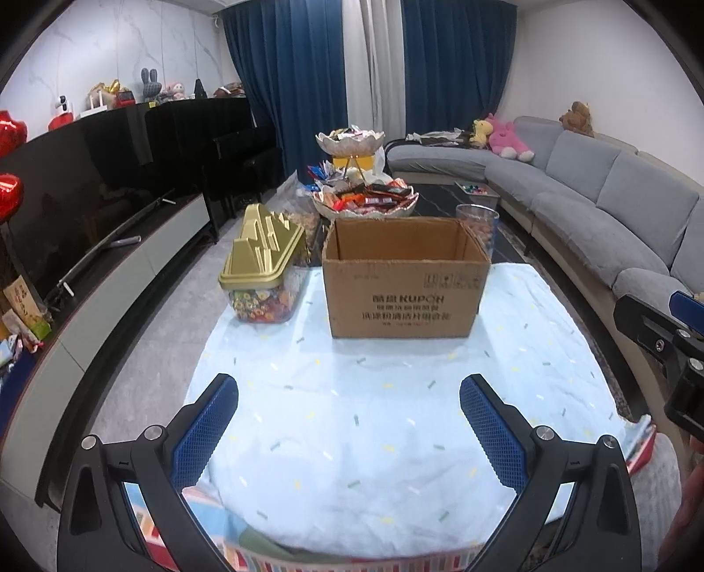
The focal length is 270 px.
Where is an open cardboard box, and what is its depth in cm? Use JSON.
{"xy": [404, 282], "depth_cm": 36.0}
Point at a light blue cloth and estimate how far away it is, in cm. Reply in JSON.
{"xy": [378, 408], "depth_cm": 34.2}
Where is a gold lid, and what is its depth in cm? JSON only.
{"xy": [262, 268], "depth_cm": 42.7}
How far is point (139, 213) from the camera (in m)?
1.21
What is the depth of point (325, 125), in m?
2.24
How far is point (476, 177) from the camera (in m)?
1.75
